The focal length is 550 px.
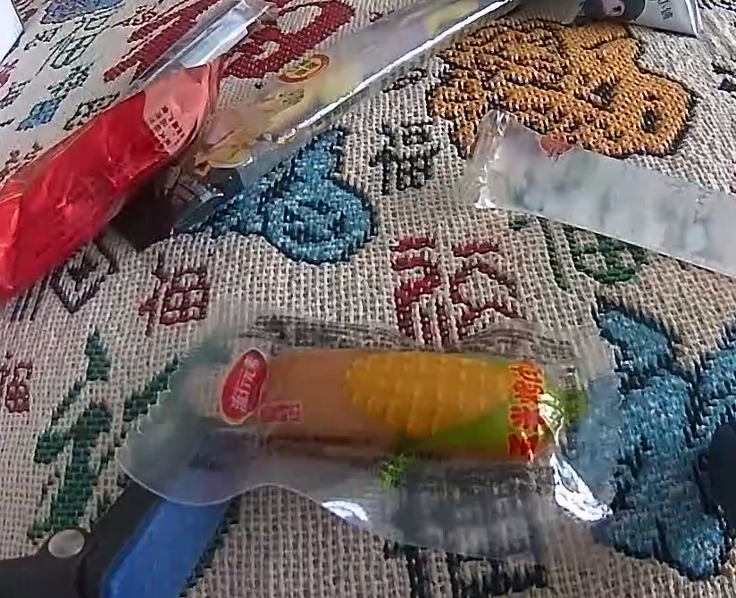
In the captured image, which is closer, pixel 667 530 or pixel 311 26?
pixel 667 530

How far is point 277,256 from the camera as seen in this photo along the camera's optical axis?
0.146 m

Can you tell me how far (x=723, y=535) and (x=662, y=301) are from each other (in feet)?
0.195

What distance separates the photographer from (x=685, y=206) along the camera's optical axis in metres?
0.117

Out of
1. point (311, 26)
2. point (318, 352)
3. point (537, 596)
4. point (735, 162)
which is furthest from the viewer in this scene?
point (311, 26)

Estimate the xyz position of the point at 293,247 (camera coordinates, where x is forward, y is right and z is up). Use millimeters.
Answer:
(147, -20, 14)

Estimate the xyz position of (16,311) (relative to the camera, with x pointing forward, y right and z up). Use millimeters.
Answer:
(153, -116, -6)

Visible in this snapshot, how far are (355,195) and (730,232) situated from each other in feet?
0.335

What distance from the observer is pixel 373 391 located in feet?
0.339

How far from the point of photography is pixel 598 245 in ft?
0.439

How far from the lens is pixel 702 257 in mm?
119

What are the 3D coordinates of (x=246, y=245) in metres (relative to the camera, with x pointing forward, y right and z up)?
(0.150, -0.034, 0.015)

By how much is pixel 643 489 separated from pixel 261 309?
0.324 ft

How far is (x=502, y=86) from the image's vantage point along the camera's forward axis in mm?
173

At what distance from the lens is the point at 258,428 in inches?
4.22

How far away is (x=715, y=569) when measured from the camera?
3.35 inches

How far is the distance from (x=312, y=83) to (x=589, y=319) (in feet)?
0.353

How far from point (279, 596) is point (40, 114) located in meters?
0.229

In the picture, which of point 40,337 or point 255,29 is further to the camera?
point 255,29

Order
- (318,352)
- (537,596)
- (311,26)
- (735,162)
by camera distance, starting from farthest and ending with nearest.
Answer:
(311,26) → (735,162) → (318,352) → (537,596)

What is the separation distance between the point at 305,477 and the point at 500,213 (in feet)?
0.281

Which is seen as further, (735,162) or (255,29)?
(255,29)

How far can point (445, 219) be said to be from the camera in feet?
0.478
